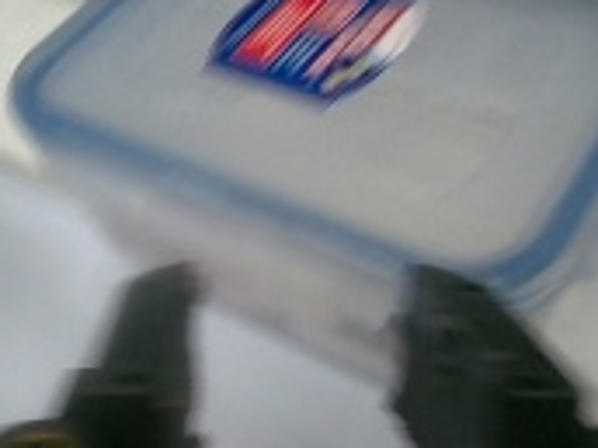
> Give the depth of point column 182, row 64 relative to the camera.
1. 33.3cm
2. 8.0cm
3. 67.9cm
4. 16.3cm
4
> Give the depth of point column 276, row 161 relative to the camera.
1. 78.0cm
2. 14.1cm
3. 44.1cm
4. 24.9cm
2
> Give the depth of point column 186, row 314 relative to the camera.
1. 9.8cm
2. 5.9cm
1
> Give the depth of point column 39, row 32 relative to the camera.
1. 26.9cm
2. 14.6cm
1
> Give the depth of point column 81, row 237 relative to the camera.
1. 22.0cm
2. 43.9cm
1
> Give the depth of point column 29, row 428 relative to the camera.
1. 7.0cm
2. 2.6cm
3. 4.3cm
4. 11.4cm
1
